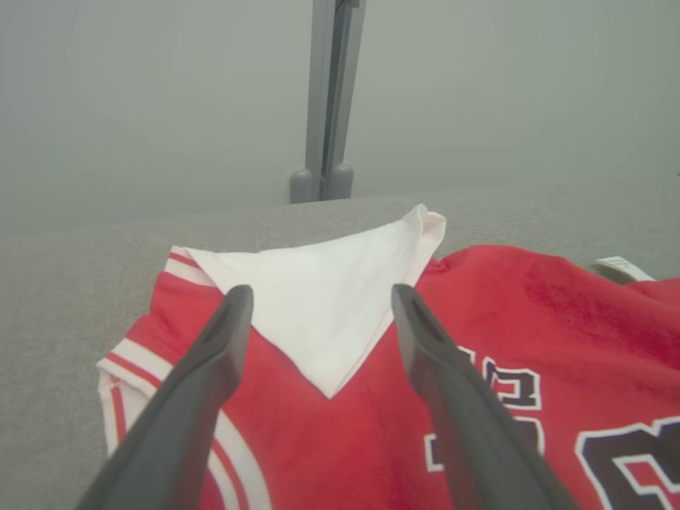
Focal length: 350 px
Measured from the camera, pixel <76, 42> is 0.389 m away.
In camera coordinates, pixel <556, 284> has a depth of 0.196 m.
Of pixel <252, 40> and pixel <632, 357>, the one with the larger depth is pixel <252, 40>.
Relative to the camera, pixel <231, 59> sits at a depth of 0.455 m.
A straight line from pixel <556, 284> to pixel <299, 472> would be 0.167 m long.
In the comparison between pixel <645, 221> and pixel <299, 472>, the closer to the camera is pixel <299, 472>.
